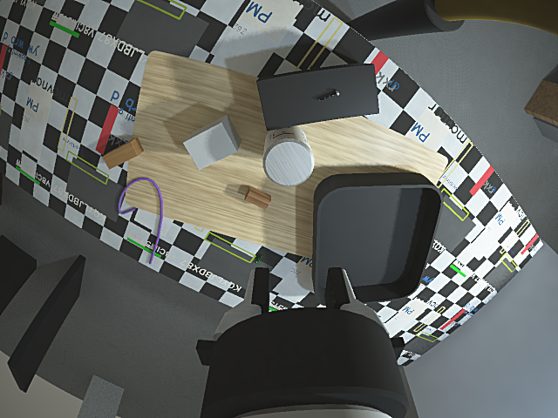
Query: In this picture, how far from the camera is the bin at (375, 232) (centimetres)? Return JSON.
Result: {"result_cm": 59.5}
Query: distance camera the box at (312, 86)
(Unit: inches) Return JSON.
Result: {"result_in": 15.0}
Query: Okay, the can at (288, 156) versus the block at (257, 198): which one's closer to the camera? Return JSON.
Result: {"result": "can"}
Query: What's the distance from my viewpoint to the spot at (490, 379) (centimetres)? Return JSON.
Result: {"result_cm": 59.3}
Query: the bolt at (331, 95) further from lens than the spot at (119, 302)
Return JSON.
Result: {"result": false}
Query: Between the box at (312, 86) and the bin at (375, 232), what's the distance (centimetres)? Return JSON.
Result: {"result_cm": 34.8}
